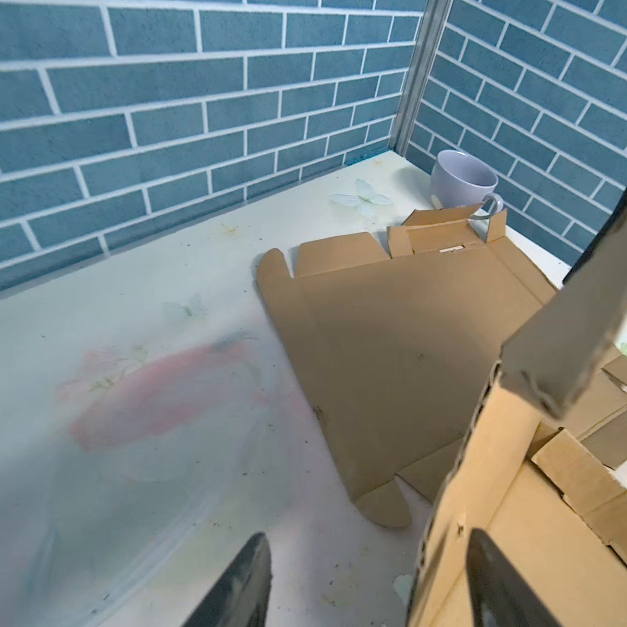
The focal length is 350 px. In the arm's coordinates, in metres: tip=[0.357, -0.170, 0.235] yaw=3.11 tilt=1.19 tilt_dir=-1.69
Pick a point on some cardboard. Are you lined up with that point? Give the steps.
Cardboard: pixel (394, 325)
Where the gripper would land if lowered vertically: (293, 623)
Offset right in the picture: about 0.095 m
Offset up in the picture: about 0.295 m
Picture right, in the arm's axes = (cos(yaw), sin(yaw)) = (cos(3.11), sin(3.11)) = (-1.000, 0.032)
Picture up, in the arm's axes = (-sin(yaw), cos(yaw)) = (-0.032, -1.000)
Move = offset right * picture right + offset up * picture up = 0.095 * (-1.000, 0.032) + 0.295 * (-0.032, -1.000) = (-0.104, -0.292) m
Target = tip + move = (0.357, -0.170) + (-0.104, -0.292) = (0.253, -0.462) m
Distance to move = sqrt((-0.104)^2 + (-0.292)^2) = 0.310 m
Lined up (within 0.02 m)? 0.310 >= 0.02, so no
